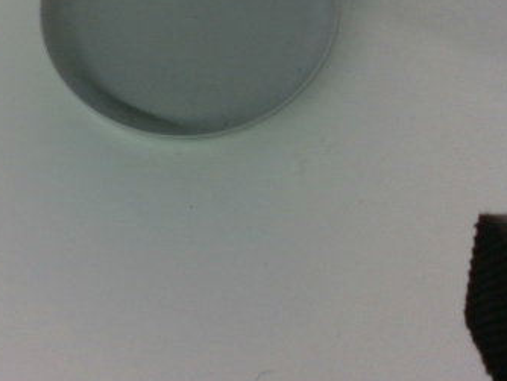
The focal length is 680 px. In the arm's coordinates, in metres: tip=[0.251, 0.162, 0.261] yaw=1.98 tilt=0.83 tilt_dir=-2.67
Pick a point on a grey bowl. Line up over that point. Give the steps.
Grey bowl: at (188, 2)
Where the gripper would land: below the picture
Error right in the picture ≈ -0.012 m
Error up in the picture ≈ 0.244 m
Picture right, in the arm's axes = (cos(yaw), sin(yaw)) = (cos(1.98), sin(1.98)) = (-0.398, 0.917)
Picture up, in the arm's axes = (-sin(yaw), cos(yaw)) = (-0.917, -0.398)
Move = error right × picture right + error up × picture up = -0.012 × (-0.398, 0.917) + 0.244 × (-0.917, -0.398) = (-0.219, -0.108) m
Target = tip + move = (0.251, 0.162) + (-0.219, -0.108) = (0.032, 0.054) m
Distance to move = √((-0.219)² + (-0.108)²) = 0.244 m
Lined up before moving (within 0.02 m)? 0.244 ≥ 0.02, so no
